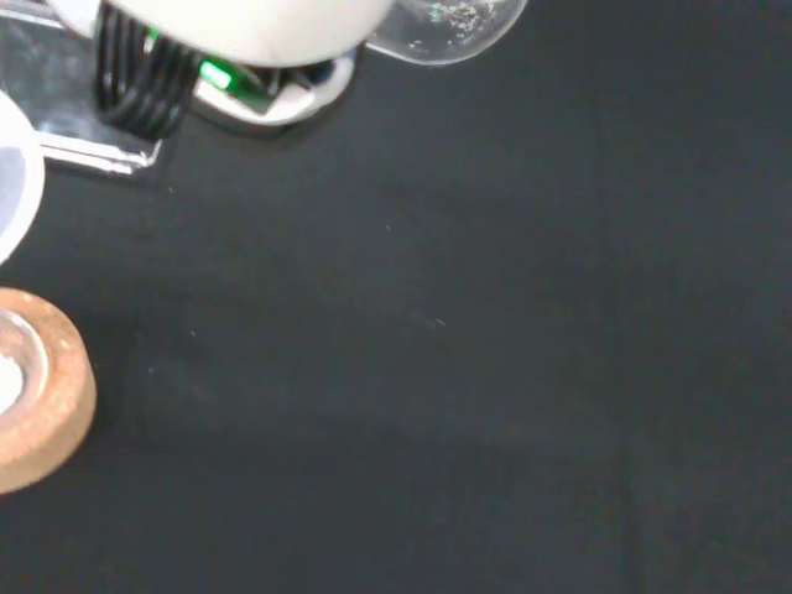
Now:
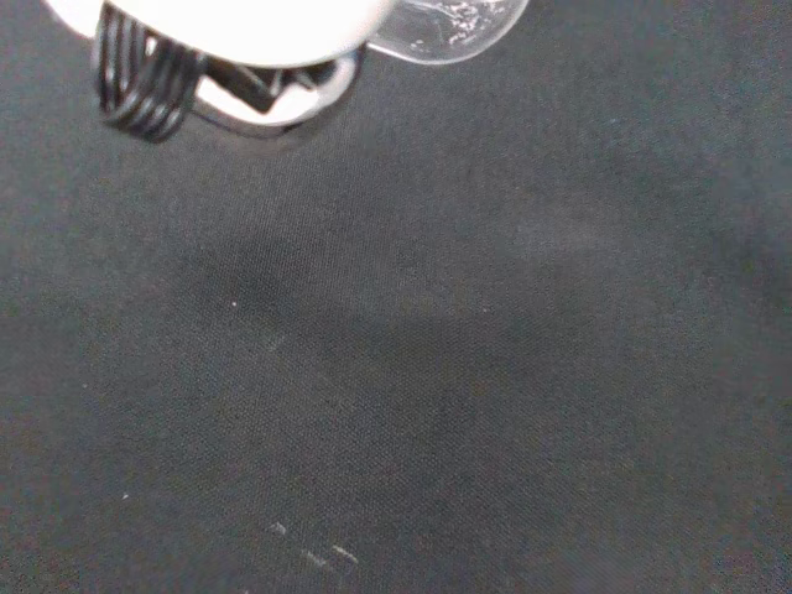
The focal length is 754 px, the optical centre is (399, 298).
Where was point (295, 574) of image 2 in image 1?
[423, 325]
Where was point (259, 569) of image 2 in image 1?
[408, 321]
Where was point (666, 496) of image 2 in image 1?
[569, 312]
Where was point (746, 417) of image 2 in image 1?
[602, 288]
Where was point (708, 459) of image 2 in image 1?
[586, 301]
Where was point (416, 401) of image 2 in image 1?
[469, 268]
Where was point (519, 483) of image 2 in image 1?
[511, 302]
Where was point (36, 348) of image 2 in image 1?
[304, 230]
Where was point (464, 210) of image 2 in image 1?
[487, 195]
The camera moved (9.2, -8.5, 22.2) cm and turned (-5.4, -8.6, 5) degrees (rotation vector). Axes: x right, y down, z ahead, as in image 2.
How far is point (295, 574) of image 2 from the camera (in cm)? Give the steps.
In image 1: (423, 325)
Lens distortion: small
Corrected for the turn = (423, 325) rotated by (5.4, 8.6, -5) degrees = (537, 246)
Shift in y = 246 - 574 = -328 px
Pixels from centre = 246 - 298 = -52 px
Depth = (focal length * move down - pixels from centre * move ahead) / shift = (754 * (-8.5) - (-52) * 22.2) / (-328) = (-6409 - (-1154.4)) / (-328) = -5254.6 / (-328) = 16.0 cm
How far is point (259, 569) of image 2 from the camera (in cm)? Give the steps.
In image 1: (408, 321)
Lens distortion: small
Corrected for the turn = (408, 321) rotated by (5.4, 8.6, -5) degrees = (521, 244)
Shift in y = 244 - 569 = -325 px
Pixels from centre = 244 - 298 = -54 px
Depth = (focal length * move down - pixels from centre * move ahead) / shift = (754 * (-8.5) - (-54) * 22.2) / (-325) = (-6409 - (-1198.8)) / (-325) = -5210.2 / (-325) = 16.0 cm
